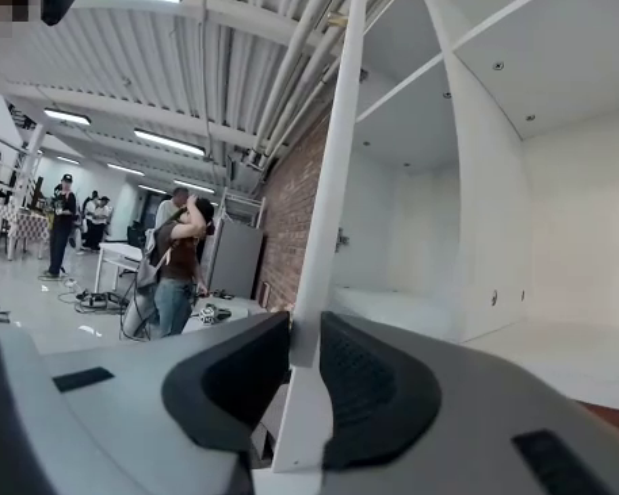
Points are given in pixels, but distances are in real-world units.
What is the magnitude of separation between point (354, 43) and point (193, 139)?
3887 mm

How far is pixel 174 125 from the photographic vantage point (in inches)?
94.35

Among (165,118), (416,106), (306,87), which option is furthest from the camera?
(165,118)

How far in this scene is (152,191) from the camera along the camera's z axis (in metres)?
3.85

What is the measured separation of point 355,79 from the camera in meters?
0.12

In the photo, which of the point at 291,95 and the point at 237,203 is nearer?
the point at 291,95

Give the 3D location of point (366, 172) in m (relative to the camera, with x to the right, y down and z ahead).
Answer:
(0.127, -0.164, 0.424)

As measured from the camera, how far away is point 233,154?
328.3cm

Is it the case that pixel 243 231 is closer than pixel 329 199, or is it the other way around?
pixel 329 199

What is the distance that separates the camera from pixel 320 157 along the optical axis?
4.541ft

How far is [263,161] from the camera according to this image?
2.84 meters

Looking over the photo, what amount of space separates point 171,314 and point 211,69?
7.506ft

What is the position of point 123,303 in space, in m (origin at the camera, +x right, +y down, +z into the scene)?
(-2.508, 0.858, 2.220)

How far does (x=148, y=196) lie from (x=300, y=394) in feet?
16.99

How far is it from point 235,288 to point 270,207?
46.80 inches

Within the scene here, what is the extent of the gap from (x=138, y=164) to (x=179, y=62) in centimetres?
328.7

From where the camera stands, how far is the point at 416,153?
1.247 feet

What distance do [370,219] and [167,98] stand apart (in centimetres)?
325.0

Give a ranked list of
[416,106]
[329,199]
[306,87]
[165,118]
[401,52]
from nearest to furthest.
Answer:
[329,199]
[416,106]
[401,52]
[306,87]
[165,118]

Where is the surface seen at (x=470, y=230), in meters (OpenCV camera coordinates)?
(0.118, -0.009, 0.128)

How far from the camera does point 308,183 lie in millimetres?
1525

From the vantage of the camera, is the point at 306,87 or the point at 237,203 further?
the point at 237,203

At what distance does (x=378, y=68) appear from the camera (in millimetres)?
447
